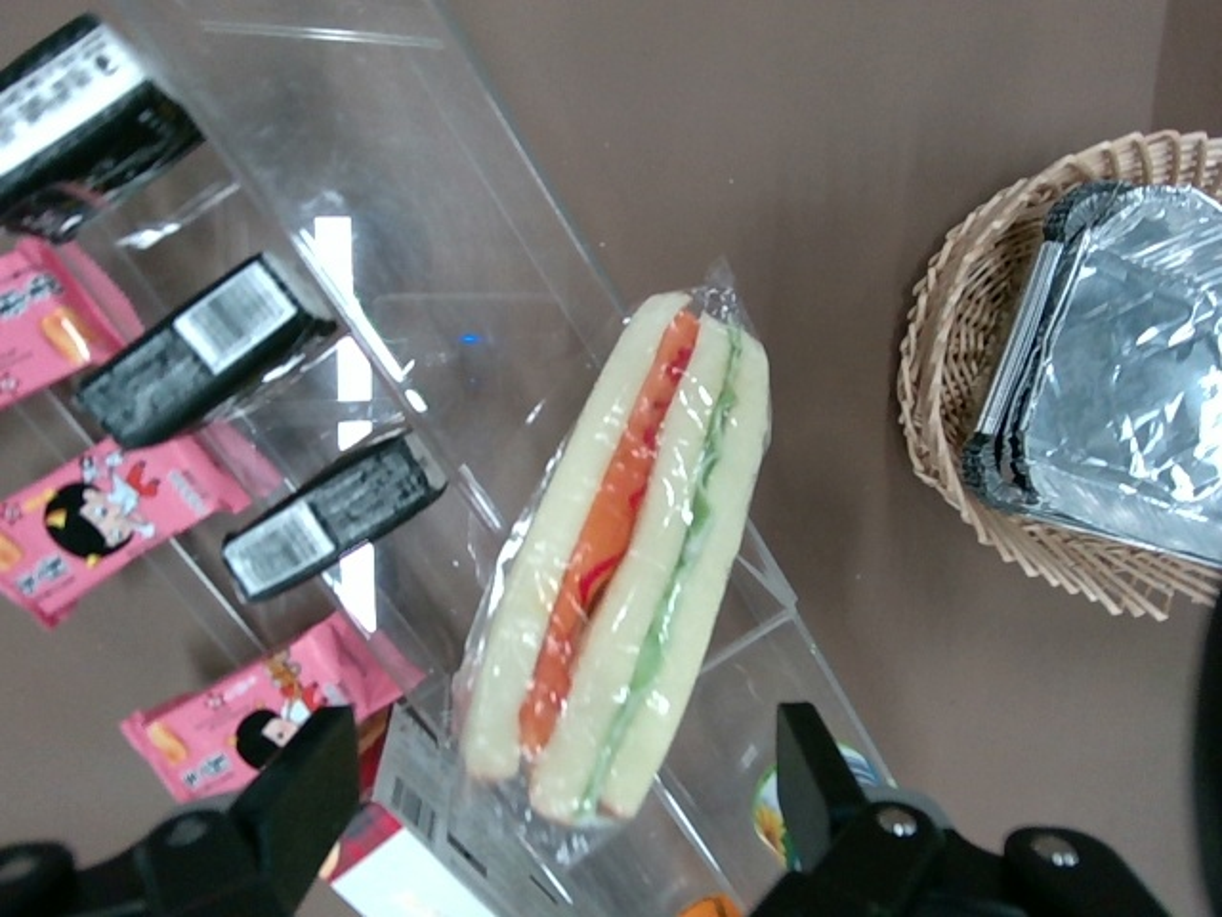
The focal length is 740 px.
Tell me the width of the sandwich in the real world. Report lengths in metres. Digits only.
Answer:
0.051
